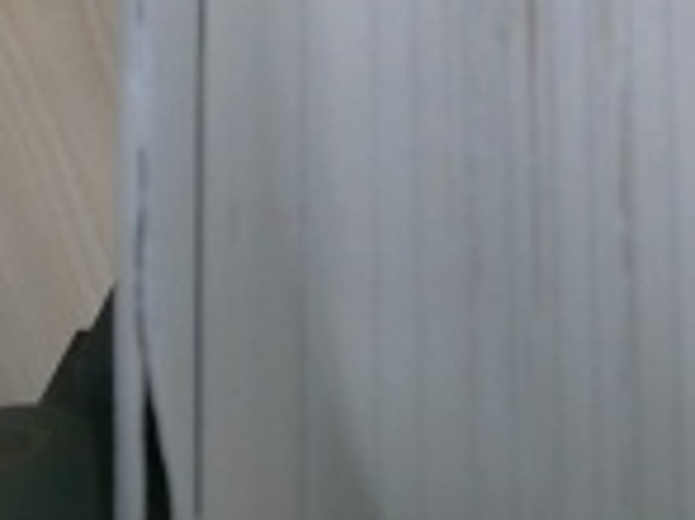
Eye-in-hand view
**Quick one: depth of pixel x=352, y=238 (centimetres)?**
6 cm from the camera.

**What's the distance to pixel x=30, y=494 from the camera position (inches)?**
About 3 in.

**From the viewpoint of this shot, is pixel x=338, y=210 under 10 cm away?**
Yes

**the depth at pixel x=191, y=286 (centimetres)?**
About 7 cm.

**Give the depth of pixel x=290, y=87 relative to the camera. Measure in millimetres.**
Depth: 64 mm.

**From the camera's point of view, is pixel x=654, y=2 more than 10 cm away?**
No

